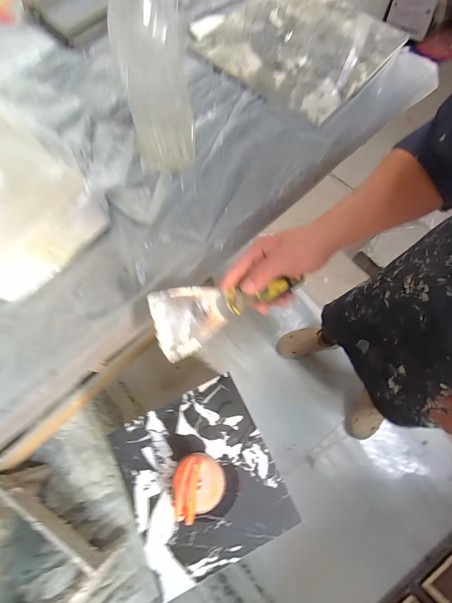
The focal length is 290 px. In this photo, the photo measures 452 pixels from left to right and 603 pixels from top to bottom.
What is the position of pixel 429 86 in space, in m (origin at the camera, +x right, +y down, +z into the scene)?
(0.328, -0.346, 0.483)

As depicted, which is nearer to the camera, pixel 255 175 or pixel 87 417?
pixel 255 175

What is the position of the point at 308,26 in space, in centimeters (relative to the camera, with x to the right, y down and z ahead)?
(13.9, -46.6, 50.5)

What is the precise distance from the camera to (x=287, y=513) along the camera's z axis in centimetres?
61.2

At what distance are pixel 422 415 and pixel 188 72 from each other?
3.035 ft

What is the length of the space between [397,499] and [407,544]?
13.5 centimetres

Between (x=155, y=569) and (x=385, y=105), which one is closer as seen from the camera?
(x=385, y=105)

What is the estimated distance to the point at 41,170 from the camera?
0.325 metres

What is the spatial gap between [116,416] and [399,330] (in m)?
1.078

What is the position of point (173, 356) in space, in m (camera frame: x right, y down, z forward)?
(-0.059, 0.062, 0.314)

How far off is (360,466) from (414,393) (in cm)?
55.5

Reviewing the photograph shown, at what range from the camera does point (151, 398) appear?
1208 mm

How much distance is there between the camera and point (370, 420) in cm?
108.9

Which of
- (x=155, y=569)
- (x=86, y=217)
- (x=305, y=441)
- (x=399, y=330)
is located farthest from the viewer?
(x=305, y=441)

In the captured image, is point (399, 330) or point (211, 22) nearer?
point (211, 22)

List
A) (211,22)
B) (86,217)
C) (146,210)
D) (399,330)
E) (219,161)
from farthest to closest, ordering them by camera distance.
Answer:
(399,330) > (211,22) > (219,161) > (146,210) > (86,217)

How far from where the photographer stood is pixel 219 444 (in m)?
0.660

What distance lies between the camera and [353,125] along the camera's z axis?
0.441 metres

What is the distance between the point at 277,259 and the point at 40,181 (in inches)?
10.90

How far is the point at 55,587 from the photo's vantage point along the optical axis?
95.0cm

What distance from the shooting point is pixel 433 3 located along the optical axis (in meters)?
1.680

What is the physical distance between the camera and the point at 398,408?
0.832 meters

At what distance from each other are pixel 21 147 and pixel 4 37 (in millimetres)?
422
